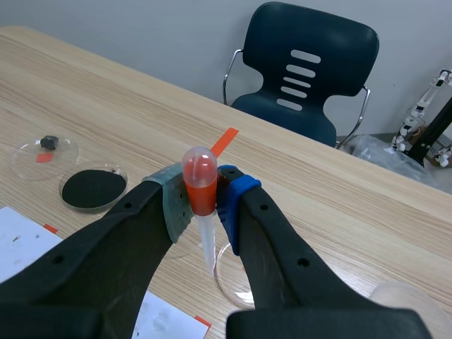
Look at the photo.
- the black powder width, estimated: 0.081m
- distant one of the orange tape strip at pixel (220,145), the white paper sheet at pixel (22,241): the orange tape strip
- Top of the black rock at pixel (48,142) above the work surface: 0.021m
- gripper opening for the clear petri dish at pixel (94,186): 0.092m
